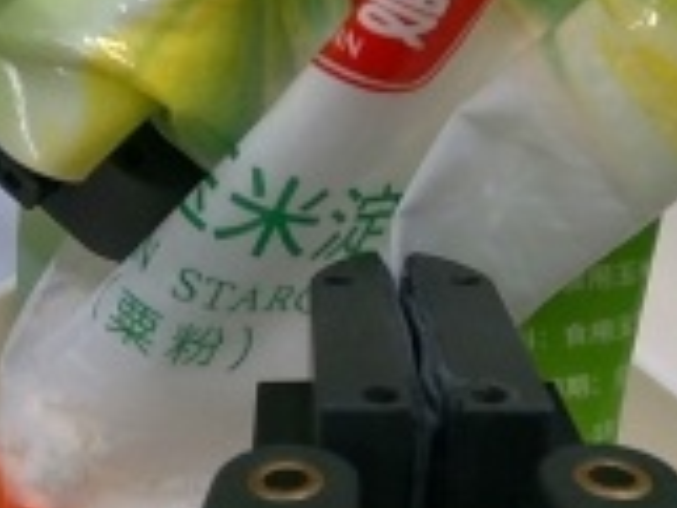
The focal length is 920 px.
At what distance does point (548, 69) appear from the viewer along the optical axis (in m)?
0.105

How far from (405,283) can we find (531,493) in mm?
32

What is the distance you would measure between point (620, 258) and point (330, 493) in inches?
2.35

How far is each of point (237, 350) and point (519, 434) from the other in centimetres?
3.7

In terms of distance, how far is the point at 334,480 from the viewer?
0.068m

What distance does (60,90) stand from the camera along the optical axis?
0.340 feet

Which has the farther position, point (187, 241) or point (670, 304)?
point (670, 304)

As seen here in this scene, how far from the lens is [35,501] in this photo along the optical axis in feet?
0.405

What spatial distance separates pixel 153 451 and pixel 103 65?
0.151ft

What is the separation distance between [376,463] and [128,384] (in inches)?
1.95

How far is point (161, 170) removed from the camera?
12.2cm

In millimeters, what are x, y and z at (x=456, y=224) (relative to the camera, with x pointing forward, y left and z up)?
(97, -12, 3)

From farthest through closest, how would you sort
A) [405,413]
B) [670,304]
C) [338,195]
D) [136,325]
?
1. [670,304]
2. [136,325]
3. [338,195]
4. [405,413]

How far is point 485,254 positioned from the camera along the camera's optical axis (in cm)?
9.8

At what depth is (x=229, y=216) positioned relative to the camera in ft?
0.354

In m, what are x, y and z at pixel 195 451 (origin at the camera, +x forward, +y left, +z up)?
(0.112, 0.018, -0.024)

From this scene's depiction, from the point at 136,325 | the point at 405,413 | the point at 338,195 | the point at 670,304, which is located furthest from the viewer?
the point at 670,304

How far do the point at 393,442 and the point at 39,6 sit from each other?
62 millimetres

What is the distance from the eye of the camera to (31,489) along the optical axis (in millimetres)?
125

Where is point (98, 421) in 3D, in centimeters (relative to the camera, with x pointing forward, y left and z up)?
(11.8, 3.1, -2.2)

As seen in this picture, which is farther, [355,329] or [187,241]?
[187,241]

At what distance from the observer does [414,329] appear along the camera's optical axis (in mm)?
92

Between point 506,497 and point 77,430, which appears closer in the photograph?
point 506,497
